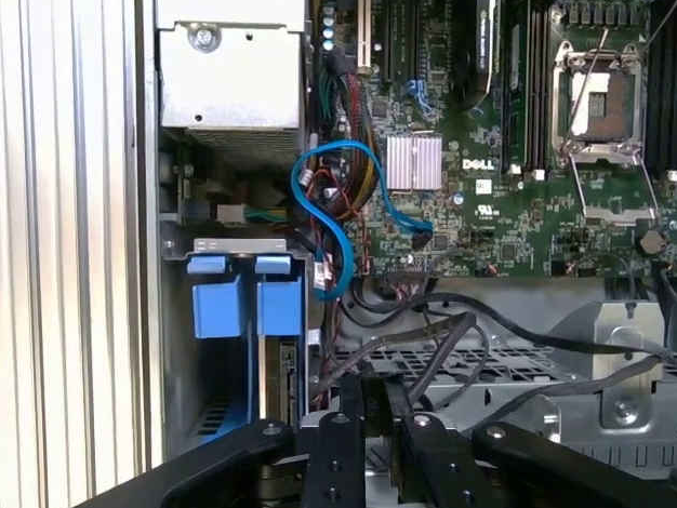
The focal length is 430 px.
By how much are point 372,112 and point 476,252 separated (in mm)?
142

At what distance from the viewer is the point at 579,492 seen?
84mm

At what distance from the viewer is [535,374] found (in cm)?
29.7

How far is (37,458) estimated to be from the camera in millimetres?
350

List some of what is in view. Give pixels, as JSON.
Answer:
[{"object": "looped blue cable", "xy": [330, 223]}]

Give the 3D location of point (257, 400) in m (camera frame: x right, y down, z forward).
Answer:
(-0.043, 0.079, 0.227)

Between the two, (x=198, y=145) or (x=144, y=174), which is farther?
(x=198, y=145)

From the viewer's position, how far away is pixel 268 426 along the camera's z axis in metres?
0.108

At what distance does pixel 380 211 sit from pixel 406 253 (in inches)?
1.59

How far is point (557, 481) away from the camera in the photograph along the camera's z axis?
8.7cm

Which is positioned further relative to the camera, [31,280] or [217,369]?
[31,280]

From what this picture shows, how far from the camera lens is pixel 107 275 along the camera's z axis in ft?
1.161

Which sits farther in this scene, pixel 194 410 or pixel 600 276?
pixel 600 276

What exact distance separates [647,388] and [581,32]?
11.05 inches

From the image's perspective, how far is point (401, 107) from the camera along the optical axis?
345 mm

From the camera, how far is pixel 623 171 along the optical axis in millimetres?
362

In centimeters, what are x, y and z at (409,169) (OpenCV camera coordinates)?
(5.6, -6.7, 34.3)

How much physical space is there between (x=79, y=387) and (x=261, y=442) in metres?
0.328
